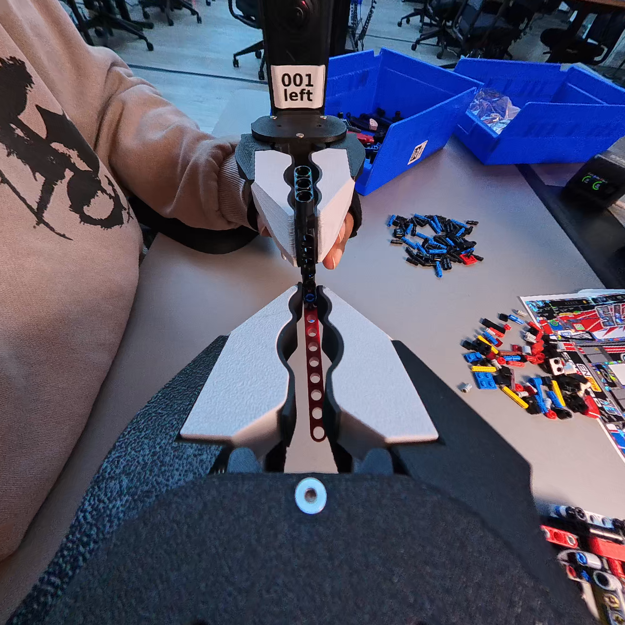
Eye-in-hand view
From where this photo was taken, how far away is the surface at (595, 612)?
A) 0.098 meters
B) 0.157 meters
B) 0.157 meters
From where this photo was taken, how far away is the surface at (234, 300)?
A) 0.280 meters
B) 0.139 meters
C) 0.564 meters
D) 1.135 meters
A) 0.280 meters
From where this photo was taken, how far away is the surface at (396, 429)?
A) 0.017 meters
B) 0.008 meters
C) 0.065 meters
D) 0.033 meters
C) 0.065 meters
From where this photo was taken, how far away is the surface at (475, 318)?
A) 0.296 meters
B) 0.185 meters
A) 0.296 meters
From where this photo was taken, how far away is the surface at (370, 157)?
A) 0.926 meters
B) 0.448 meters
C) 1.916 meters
B) 0.448 meters
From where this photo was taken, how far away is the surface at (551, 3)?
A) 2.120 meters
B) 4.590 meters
A) 2.120 meters
